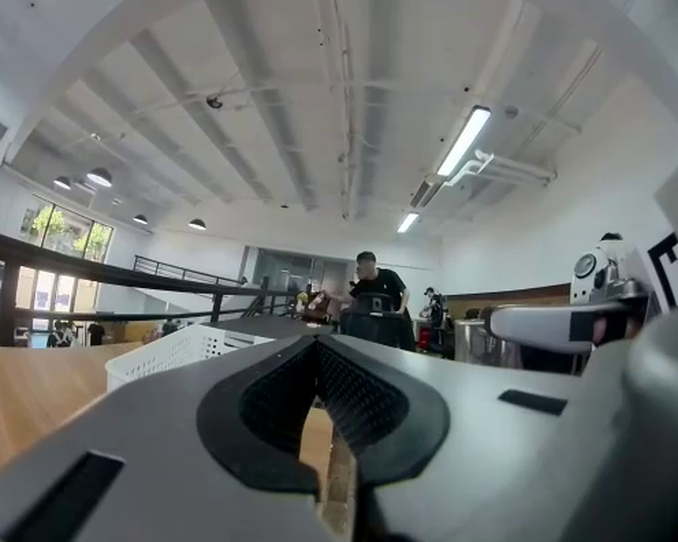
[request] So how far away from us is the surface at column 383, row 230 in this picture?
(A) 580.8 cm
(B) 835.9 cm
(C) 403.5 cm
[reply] (A) 580.8 cm
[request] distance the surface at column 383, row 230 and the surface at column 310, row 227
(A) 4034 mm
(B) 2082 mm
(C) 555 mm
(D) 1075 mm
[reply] (B) 2082 mm
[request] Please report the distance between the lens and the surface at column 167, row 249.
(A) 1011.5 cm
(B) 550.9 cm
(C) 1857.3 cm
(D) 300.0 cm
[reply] (B) 550.9 cm
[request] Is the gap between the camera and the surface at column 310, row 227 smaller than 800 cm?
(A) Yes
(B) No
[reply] (A) Yes
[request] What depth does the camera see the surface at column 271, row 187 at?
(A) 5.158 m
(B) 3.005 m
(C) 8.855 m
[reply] (A) 5.158 m
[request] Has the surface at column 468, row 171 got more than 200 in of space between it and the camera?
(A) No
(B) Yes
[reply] (A) No
